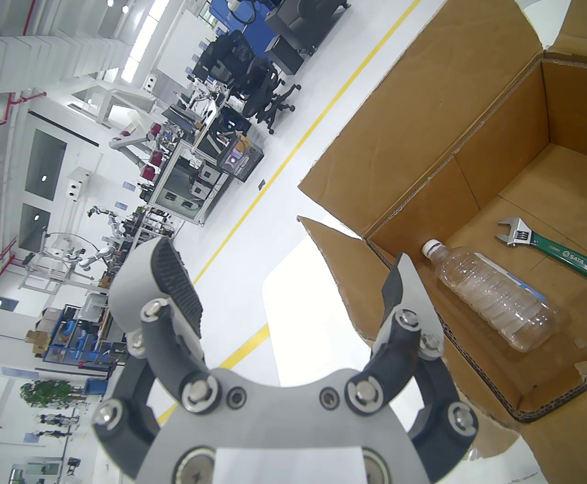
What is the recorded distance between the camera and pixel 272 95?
278.3 centimetres

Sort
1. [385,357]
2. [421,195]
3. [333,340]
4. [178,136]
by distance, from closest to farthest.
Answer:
1. [385,357]
2. [421,195]
3. [333,340]
4. [178,136]

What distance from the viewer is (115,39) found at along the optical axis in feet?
15.789

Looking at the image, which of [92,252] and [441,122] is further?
[92,252]

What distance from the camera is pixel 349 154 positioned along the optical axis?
282 mm

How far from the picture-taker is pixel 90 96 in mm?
5135

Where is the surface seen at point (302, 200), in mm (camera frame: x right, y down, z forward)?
(139, -364, 1799)

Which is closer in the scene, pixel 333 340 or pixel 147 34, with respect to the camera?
pixel 333 340

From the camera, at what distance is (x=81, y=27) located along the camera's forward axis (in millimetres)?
4018

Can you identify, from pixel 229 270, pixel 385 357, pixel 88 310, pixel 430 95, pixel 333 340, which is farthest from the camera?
pixel 88 310

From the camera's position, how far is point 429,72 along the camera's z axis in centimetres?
22.6

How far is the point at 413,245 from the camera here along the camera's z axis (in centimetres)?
37.2

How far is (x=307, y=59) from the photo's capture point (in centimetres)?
296.3

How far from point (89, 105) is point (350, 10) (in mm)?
6441

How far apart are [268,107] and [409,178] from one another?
10.290ft

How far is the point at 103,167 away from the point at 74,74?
2167mm

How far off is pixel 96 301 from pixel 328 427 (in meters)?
6.356

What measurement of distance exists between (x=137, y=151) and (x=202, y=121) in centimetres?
164.6

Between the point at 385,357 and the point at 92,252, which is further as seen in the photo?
the point at 92,252

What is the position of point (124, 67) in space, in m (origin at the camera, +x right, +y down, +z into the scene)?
(-4.347, -4.768, 5.456)

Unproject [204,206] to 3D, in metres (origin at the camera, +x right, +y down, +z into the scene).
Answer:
(-1.297, -0.610, 3.458)

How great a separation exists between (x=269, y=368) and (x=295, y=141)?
2099 mm

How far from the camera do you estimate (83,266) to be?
13.267ft
